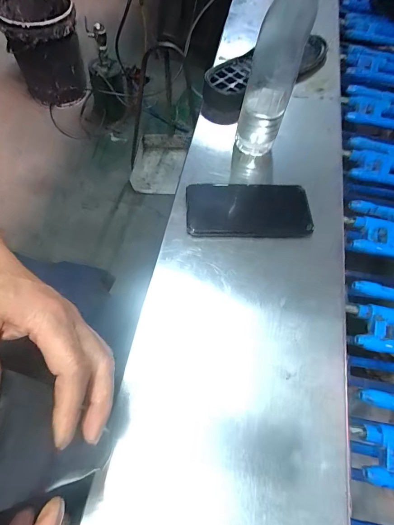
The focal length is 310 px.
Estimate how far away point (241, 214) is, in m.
0.401
